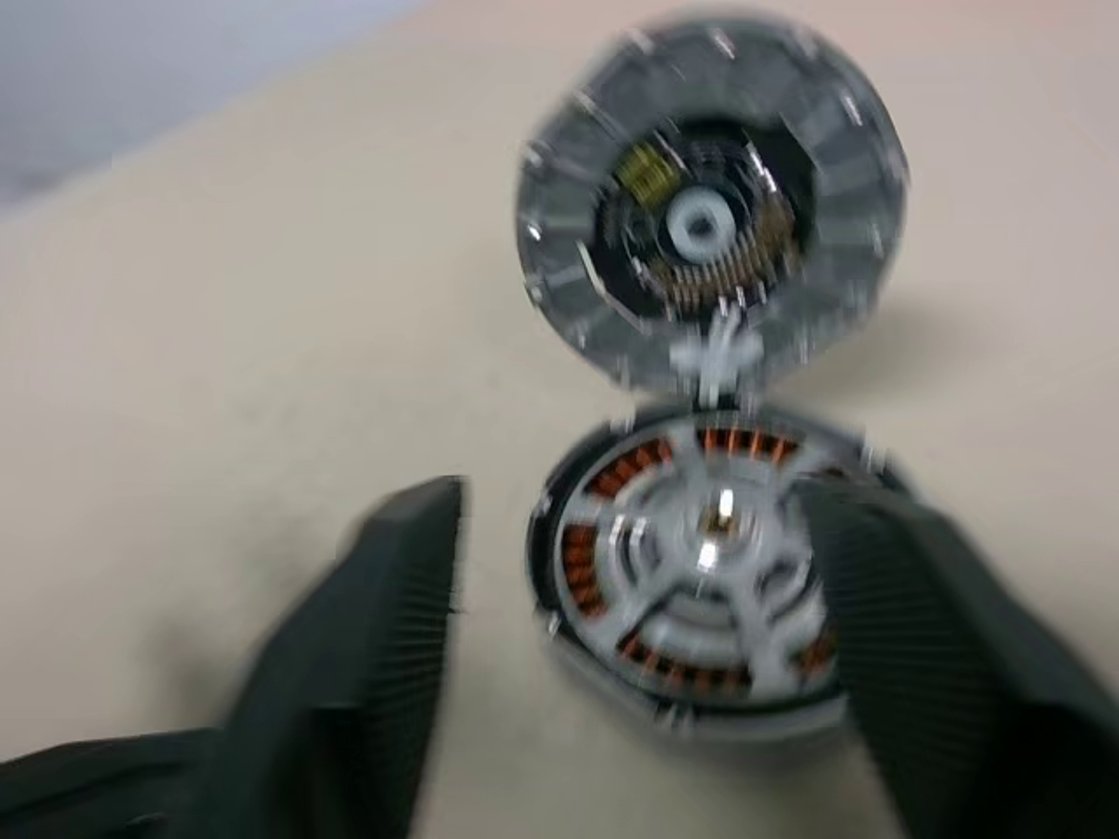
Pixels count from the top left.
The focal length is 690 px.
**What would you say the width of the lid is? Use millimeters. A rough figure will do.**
91

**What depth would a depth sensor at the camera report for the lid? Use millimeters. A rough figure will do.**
171

